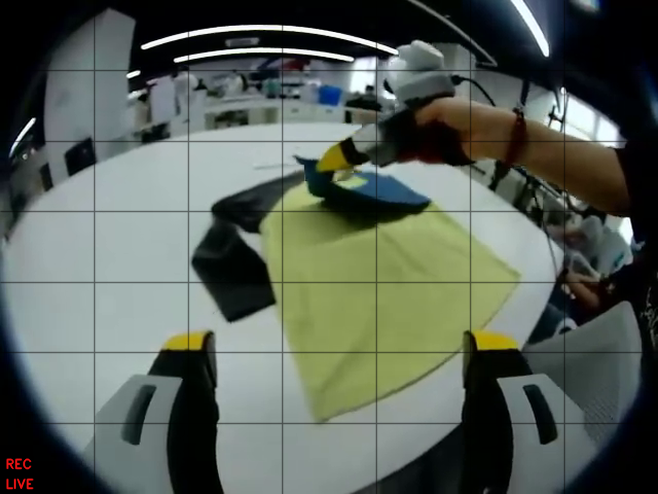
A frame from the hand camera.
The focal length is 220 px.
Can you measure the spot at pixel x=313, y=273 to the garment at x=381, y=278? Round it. Estimated: 8 cm.
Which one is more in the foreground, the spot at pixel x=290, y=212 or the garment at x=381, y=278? the garment at x=381, y=278
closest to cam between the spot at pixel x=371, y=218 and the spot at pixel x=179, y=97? That's the spot at pixel x=371, y=218.
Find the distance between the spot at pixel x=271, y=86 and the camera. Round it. Depth: 443 cm.
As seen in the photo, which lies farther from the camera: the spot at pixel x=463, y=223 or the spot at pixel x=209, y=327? I think the spot at pixel x=463, y=223.
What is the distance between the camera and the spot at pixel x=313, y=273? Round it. Somewhere near 25 cm.
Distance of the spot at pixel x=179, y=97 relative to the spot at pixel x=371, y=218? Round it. Around 233 cm, point to point.
